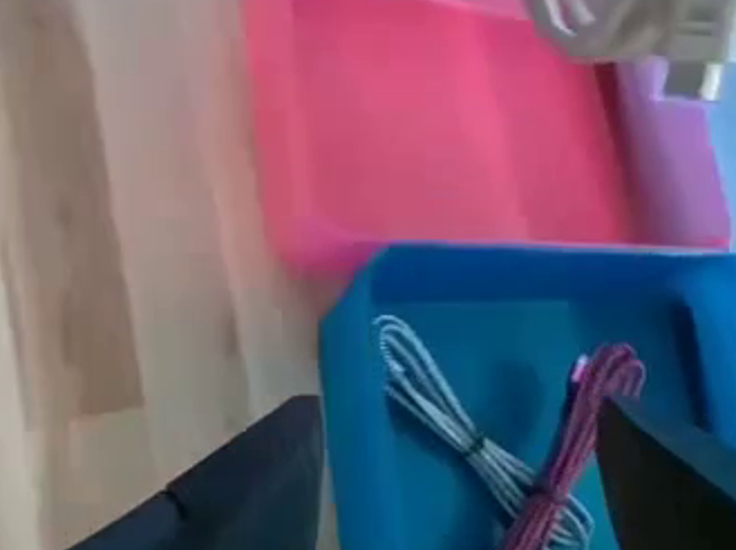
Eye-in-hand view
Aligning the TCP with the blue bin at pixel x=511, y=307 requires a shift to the right.
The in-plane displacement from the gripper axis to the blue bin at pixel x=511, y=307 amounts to 4.7 cm to the right and 8.8 cm down.
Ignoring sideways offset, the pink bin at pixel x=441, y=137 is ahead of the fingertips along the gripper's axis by 31.7 cm.
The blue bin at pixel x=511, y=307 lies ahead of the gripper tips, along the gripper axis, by 27.5 cm.
